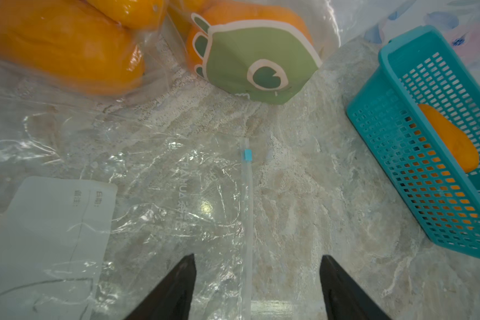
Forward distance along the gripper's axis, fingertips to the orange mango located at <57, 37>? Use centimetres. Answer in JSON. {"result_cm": 9.1}
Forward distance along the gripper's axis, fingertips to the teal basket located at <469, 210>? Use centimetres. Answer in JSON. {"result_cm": 12.8}
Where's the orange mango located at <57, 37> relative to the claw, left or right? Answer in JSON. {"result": "left"}
